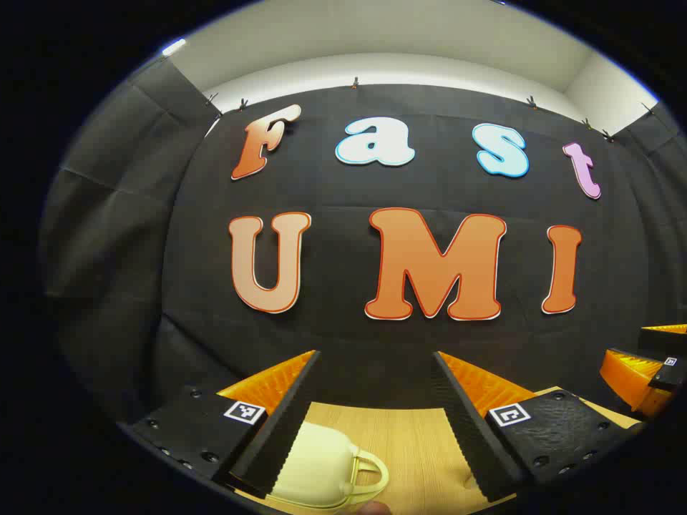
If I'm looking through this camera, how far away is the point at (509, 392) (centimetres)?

7.1

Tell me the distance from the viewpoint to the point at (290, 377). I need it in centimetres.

11.5

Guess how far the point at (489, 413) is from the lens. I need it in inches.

2.2

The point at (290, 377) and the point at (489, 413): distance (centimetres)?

10.6

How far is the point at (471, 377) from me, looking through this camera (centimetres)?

9.6

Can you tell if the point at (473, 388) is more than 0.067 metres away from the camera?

Yes.

